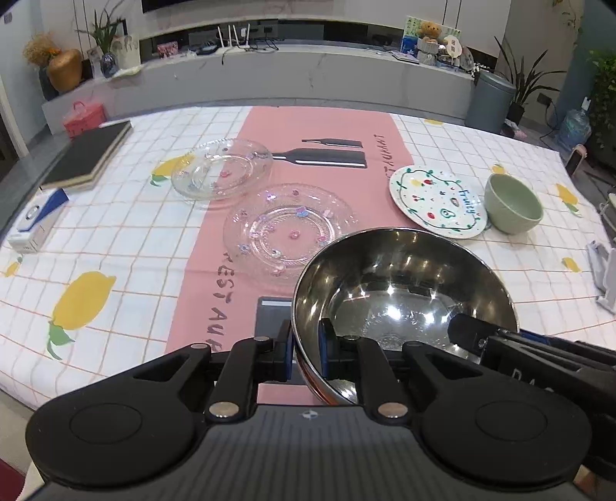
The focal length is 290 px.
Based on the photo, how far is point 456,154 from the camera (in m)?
0.451

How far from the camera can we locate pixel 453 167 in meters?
0.421

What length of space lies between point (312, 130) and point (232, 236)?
26.8 centimetres

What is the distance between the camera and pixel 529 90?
127.4 cm

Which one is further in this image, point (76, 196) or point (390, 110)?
point (390, 110)

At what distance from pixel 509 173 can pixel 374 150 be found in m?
0.281

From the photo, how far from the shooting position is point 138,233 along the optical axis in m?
0.308

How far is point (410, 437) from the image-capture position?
0.163 ft

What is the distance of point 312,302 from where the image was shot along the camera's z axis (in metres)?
0.161

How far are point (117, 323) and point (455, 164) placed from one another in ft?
1.750

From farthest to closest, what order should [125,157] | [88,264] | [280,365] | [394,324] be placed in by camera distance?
[125,157]
[88,264]
[394,324]
[280,365]

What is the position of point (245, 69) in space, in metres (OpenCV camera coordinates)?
(-0.359, -1.050, 1.325)

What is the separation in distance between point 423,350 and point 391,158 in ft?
1.279

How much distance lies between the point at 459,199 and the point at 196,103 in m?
1.657

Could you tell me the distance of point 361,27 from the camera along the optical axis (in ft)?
4.370

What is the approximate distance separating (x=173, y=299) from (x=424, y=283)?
8.89 inches

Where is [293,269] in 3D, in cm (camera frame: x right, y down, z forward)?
(-1.6, 1.1, 28.3)

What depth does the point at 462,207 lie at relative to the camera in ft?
1.155

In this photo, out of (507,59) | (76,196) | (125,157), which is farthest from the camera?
(507,59)

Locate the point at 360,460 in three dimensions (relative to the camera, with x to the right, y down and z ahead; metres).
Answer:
(0.010, 0.039, 0.045)

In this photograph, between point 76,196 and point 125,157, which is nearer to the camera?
point 76,196

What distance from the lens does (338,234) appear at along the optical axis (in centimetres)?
31.2
